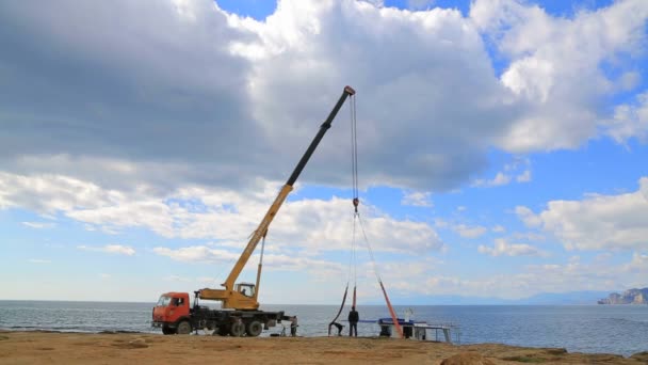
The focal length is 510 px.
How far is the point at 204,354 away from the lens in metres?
20.0

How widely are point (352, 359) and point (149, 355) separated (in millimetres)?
7604

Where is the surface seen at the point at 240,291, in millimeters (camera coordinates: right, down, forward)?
(-5316, 6942, 32719)

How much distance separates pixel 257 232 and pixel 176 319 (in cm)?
724

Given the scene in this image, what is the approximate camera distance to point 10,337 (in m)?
26.0

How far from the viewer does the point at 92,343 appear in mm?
23500

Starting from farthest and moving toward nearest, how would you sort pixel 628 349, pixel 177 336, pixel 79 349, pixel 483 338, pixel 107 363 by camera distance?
pixel 483 338, pixel 628 349, pixel 177 336, pixel 79 349, pixel 107 363

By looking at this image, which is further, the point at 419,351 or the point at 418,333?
the point at 418,333

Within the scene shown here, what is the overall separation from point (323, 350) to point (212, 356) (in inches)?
203

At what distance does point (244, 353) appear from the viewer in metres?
20.8

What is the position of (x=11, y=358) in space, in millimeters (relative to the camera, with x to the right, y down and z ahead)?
(-10859, 6086, 17875)

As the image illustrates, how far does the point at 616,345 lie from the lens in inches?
2341

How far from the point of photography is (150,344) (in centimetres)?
2350

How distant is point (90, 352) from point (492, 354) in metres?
16.7

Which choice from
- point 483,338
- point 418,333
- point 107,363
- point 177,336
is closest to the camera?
point 107,363

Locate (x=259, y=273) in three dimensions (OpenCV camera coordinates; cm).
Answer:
(-415, 587, 3316)

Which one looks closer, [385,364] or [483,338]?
[385,364]

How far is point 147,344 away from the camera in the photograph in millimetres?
23328

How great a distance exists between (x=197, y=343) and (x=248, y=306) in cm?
854

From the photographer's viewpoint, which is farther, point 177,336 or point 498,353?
point 177,336

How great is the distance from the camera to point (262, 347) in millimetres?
23406

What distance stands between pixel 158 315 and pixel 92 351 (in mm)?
11574

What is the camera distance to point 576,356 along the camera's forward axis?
2256 cm
